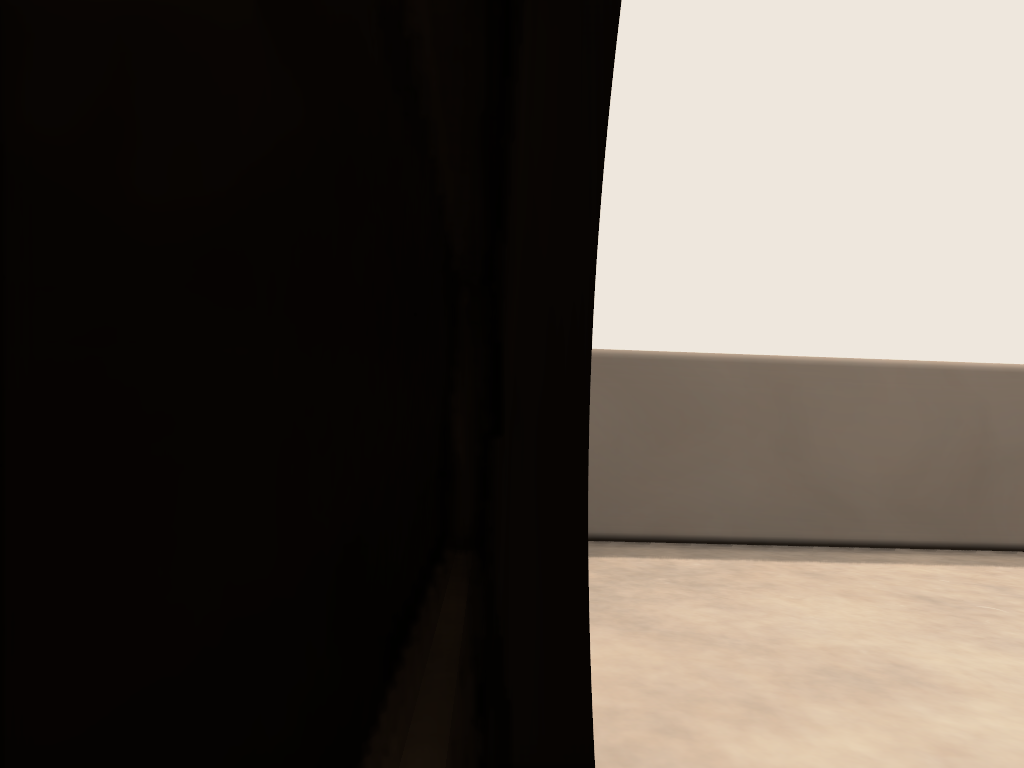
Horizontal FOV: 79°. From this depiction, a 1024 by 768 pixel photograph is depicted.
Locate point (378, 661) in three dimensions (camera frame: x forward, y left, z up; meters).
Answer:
(0.594, 0.128, -0.266)

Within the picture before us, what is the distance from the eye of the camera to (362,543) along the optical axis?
49.6 centimetres

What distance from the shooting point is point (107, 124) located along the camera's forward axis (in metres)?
0.154

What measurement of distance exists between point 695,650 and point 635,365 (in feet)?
3.317

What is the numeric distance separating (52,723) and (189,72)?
0.182 m

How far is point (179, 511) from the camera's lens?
197 mm

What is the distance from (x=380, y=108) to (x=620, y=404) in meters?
1.353

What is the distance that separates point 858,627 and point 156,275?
1.133 meters

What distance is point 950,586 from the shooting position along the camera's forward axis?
4.320 feet

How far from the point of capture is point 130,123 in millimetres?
164

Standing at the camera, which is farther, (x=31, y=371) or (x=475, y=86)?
(x=475, y=86)

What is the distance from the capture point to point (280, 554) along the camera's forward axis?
29.6cm

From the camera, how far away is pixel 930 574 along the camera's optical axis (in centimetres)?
143.6

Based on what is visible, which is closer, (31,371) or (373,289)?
(31,371)

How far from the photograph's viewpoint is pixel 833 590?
1.248 meters

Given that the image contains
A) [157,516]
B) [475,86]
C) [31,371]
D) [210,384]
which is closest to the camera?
[31,371]

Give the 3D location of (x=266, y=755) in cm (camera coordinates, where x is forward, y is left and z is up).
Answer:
(28.6, 11.3, -17.1)

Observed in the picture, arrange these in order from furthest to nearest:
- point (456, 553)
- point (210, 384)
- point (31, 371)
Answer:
point (456, 553), point (210, 384), point (31, 371)

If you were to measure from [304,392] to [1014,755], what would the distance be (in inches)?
28.96

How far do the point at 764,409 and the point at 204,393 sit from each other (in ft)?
5.826

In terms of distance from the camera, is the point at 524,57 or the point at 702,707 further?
the point at 702,707

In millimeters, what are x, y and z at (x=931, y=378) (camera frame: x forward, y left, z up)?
(1807, -1222, 16)

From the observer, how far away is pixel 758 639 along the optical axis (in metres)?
0.921
